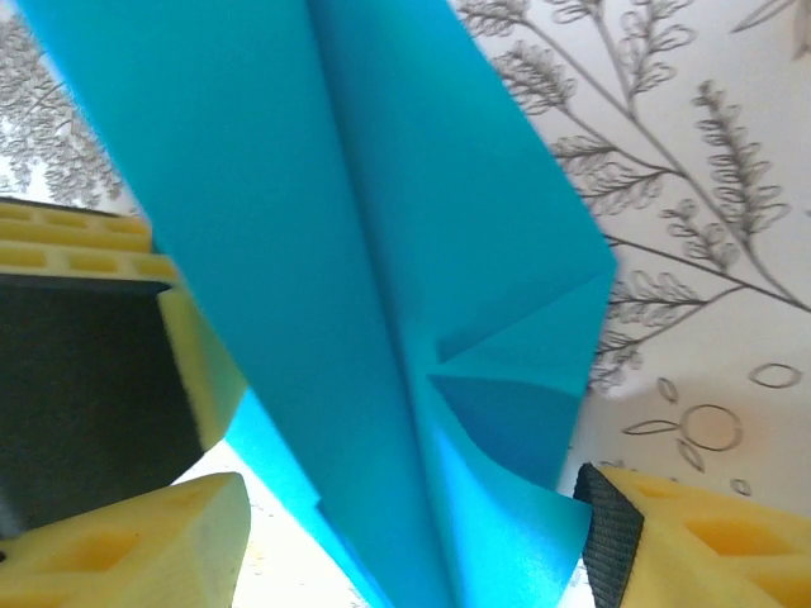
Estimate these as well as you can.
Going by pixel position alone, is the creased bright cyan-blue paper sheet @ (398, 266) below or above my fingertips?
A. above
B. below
A
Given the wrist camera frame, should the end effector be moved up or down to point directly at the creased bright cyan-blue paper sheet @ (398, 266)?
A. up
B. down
A
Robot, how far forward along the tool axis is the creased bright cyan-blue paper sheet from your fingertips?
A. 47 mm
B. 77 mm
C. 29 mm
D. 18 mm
C
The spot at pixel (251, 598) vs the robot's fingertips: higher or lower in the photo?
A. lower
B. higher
A
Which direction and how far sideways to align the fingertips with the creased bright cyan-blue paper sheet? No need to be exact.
3 mm left
